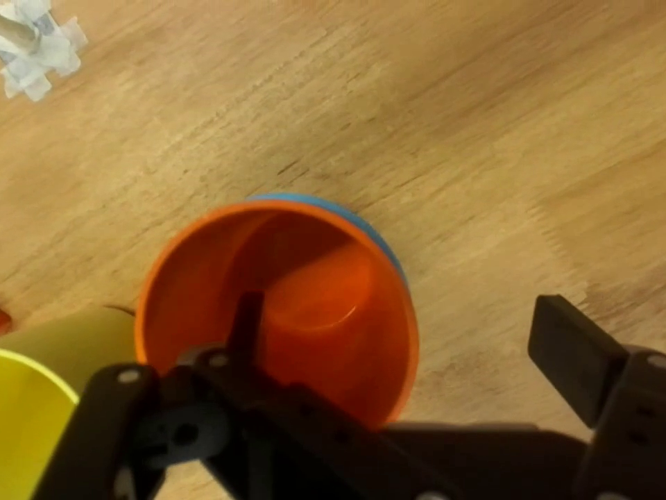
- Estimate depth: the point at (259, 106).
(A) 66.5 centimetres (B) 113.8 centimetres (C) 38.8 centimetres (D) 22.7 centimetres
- (D)
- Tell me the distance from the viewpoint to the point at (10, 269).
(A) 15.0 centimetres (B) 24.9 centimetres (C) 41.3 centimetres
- (B)
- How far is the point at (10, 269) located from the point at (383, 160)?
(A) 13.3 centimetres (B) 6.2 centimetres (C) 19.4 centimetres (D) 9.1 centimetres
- (C)
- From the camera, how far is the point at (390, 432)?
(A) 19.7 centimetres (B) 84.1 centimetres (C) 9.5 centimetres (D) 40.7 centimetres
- (C)
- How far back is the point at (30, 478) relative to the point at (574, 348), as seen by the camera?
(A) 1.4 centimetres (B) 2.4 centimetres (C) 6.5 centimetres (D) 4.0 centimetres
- (C)
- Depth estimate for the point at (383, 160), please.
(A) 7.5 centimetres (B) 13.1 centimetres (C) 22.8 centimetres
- (C)
